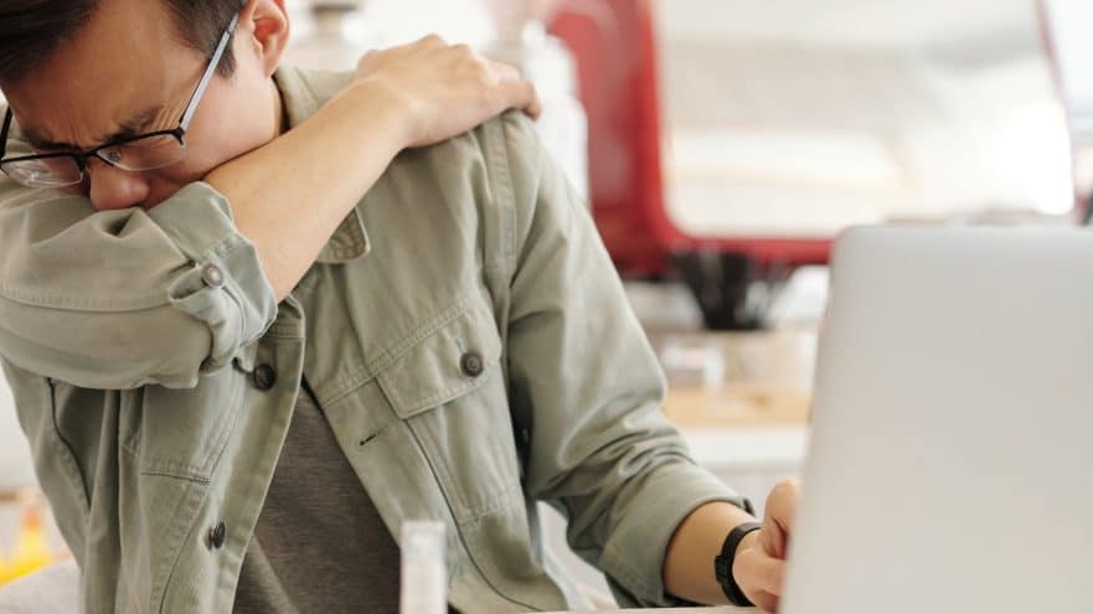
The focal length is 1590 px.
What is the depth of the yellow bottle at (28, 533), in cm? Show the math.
Edges: (37, 490), (23, 576)
True span: about 17.1 cm
Span in the image = sqrt((37 - 23)^2 + (576 - 490)^2) = 87 px
Depth = focal length * true span / span in the image = 1590 * 17.1 / 87 = 312.5 cm
